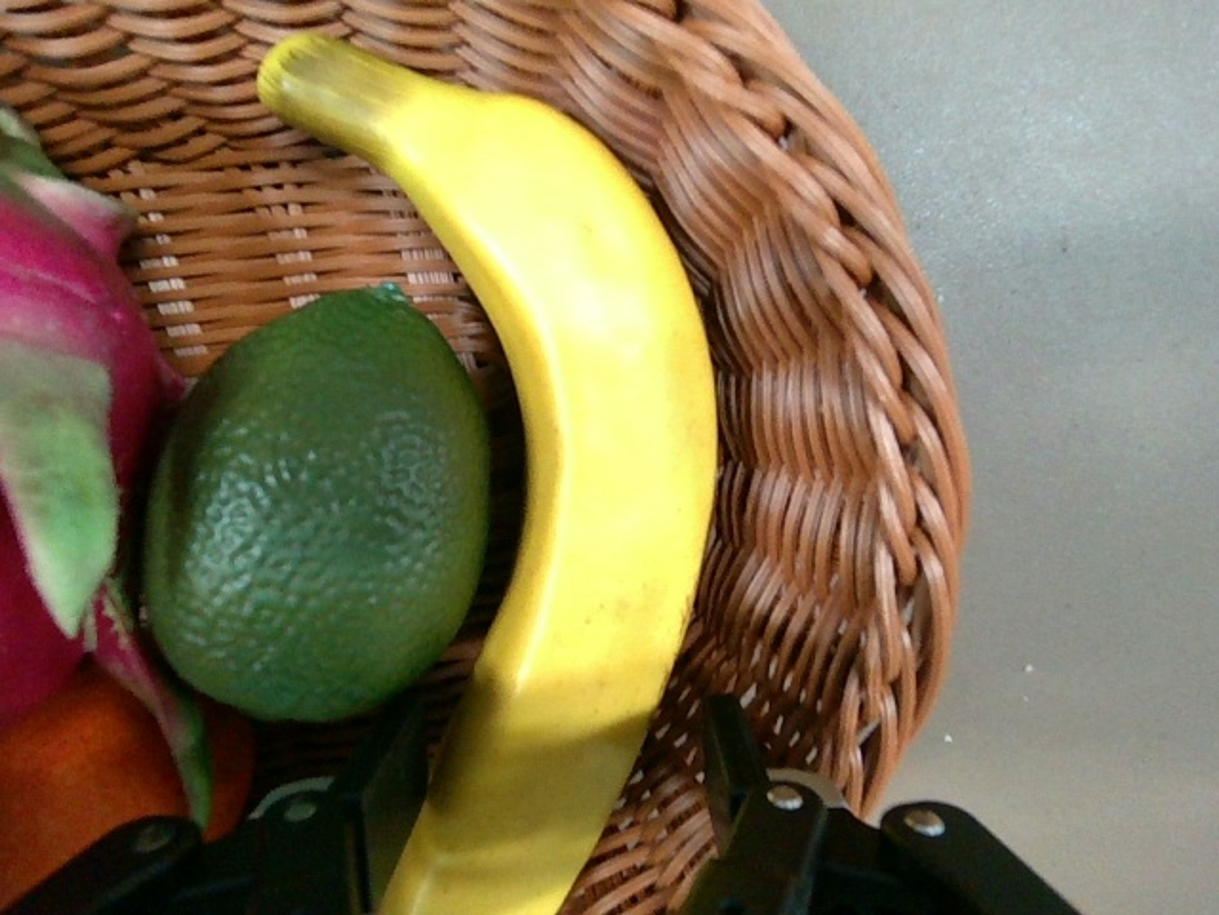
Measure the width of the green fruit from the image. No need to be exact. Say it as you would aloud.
Sixty millimetres
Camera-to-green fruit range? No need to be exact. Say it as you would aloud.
One hundred twenty-two millimetres
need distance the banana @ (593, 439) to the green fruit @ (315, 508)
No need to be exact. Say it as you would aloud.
Forty-nine millimetres
